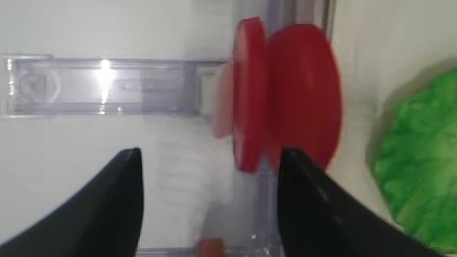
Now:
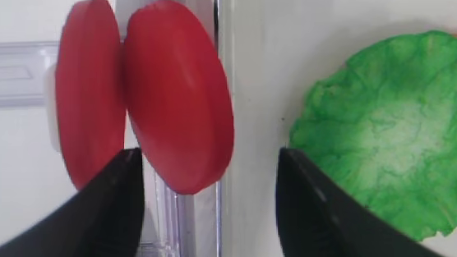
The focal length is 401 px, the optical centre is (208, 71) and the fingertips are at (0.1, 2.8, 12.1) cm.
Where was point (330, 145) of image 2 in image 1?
[411, 154]
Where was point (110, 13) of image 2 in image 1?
[263, 31]
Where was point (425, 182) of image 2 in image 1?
out of view
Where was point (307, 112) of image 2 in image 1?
[395, 123]
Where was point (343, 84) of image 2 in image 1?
[424, 101]
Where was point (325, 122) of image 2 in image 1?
[408, 134]
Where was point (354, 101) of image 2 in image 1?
[433, 116]
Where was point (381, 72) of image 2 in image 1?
[455, 93]
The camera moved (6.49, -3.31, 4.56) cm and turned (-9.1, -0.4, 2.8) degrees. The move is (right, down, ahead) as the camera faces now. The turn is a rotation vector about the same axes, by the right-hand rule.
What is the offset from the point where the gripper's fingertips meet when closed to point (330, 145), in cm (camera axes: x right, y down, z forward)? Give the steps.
Same point in image 1: (411, 154)
Lens distortion: small
Corrected for the turn = (411, 154) rotated by (9.1, 0.4, -2.8) degrees = (413, 80)
Shift in x = 413 − 330 = 83 px
Pixels from centre = 413 − 208 = 205 px
Depth = (focal length × move right − pixels from centre × move ahead) ÷ shift = (401 × 6.49 − 205 × 4.56) ÷ 83 = (2602.49 − 934.8) ÷ 83 = 1667.69 ÷ 83 = 20.1 cm
Right of the camera = (x − centre x) × depth ÷ focal length = (330 − 208) × 20.1 ÷ 401 = 6.1 cm
Down from the camera = (y − centre y) × depth ÷ focal length = (145 − 71) × 20.1 ÷ 401 = 3.7 cm
From the fingertips = (right, down, depth) − fingertips = (6.1, 3.7, 20.1) − (0.1, 2.8, 12.1) = (6.0, 0.9, 8.0) cm
Between the fingers? no
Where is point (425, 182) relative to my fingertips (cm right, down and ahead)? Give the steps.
Same point in image 1: out of view, so can't triangulate
Estimated depth ≈ 21.9 cm
Right of the camera ≈ 11.7 cm
Down from the camera ≈ 6.0 cm
From the fingertips = (right, down, depth) − fingertips = (11.7, 6.0, 21.9) − (0.1, 2.8, 12.1) = (11.6, 3.2, 9.8) cm
Between the fingers? no
